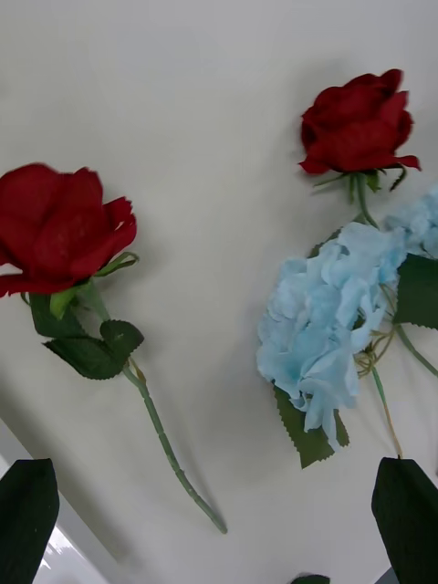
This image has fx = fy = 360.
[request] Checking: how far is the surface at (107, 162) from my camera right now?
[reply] 25 cm, roughly.
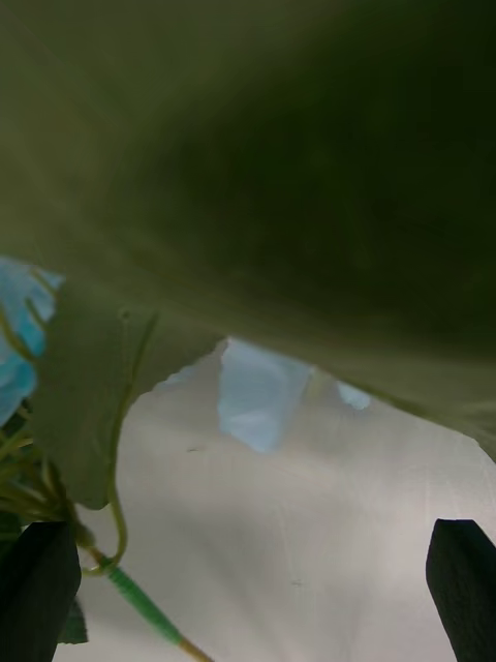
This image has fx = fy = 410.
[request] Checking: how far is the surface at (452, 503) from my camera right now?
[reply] 14 cm, roughly.
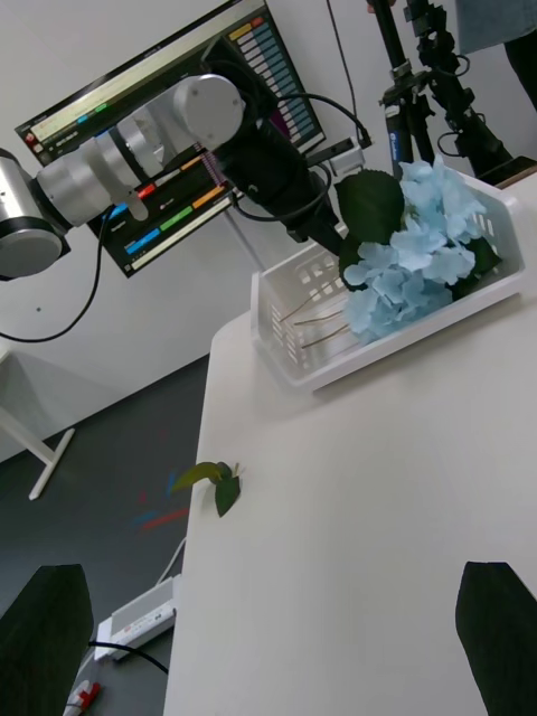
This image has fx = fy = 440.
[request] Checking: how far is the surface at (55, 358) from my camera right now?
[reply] 278 cm, roughly.
